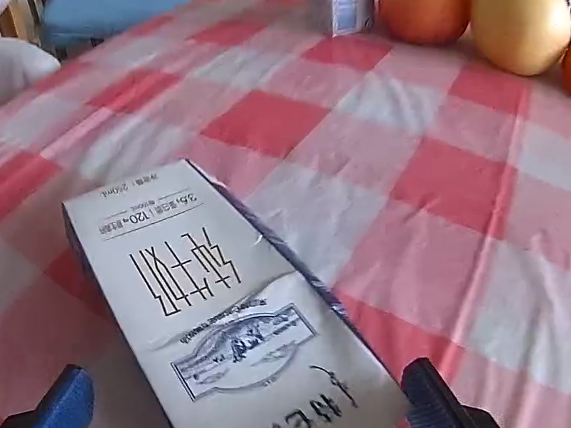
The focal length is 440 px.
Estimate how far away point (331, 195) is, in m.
0.19
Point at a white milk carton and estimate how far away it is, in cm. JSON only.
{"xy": [281, 409], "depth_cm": 10.0}
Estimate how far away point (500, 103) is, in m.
0.23
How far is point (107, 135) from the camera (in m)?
0.25
